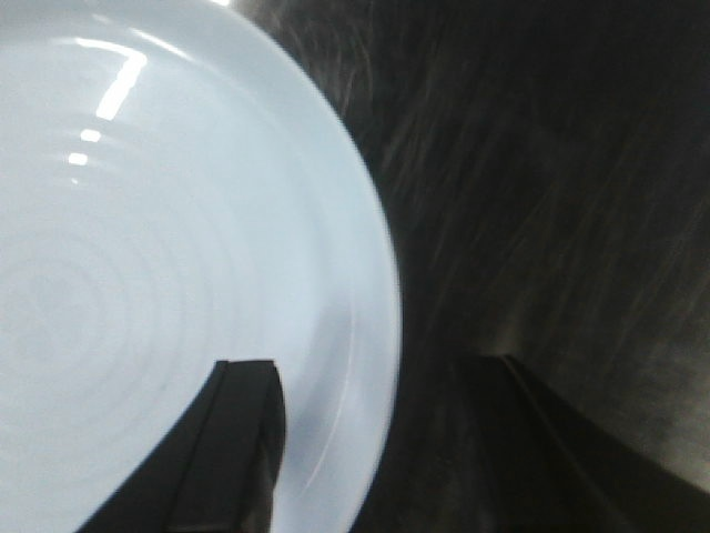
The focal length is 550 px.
**Question:** Less than 0.09 metres between the lens and the point at (660,478)? Return JSON.
**Answer:** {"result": true}

**Question:** Depth reading at the point at (163,223) (m)? Return JSON.
**Answer:** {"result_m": 0.149}

**Question:** From where this photo was taken, how far away is the point at (56,242) (m)? Return JSON.
**Answer:** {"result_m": 0.151}

**Question:** Tell me the distance from the viewpoint to the point at (31,428). (Unit: m) Return JSON.
**Answer:** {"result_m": 0.144}

